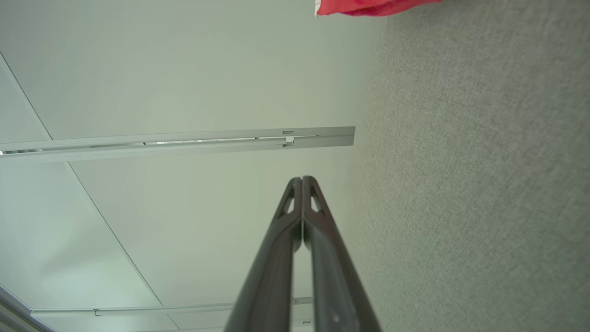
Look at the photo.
pixel x=215, y=121 range from camera - 728 mm
pixel x=152, y=182 depth estimate - 850 mm
pixel x=292, y=154 distance to camera - 800 mm
depth of pixel x=274, y=168 - 831 mm
